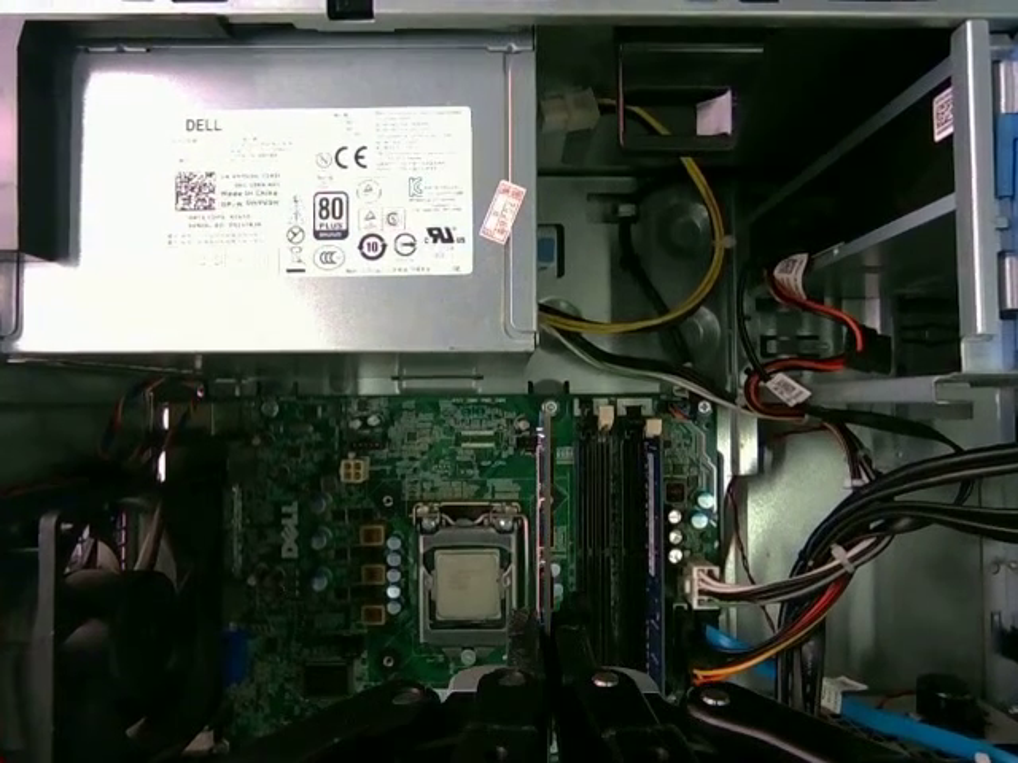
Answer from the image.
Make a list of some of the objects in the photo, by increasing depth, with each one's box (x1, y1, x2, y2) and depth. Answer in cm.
- silver CPU processor: [6, 32, 536, 356], 15.6 cm
- black cooling fan: [54, 566, 177, 761], 18.2 cm
- black cable bundle: [754, 443, 1018, 711], 23.9 cm
- yellow cable: [541, 105, 725, 334], 25.5 cm
- blue cable: [706, 626, 1018, 763], 25.7 cm
- green motherboard: [223, 396, 719, 742], 28.7 cm
- silver CPU processor: [412, 502, 531, 649], 28.9 cm

